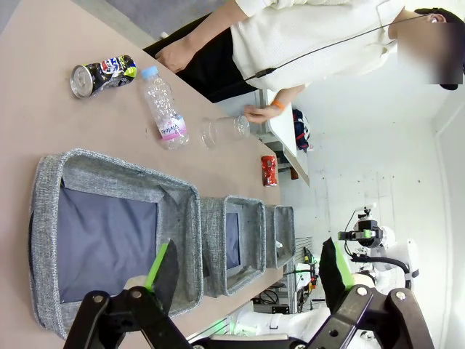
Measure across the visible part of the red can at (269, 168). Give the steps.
Real size ~ 12.2 cm
Endpoints: (268, 156), (271, 185)
Apparent size = sqrt((271 - 268)**2 + (185 - 156)**2) = 29 px
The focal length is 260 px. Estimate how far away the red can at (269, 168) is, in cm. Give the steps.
Depth = focal length * real size / apparent size = 260 * 12.2 / 29 = 109.4 cm
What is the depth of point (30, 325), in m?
0.217
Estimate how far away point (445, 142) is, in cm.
255.3
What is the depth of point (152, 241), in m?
0.452
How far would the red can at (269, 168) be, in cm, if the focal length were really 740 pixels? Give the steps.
Depth = focal length * real size / apparent size = 740 * 12.2 / 29 = 311.3 cm
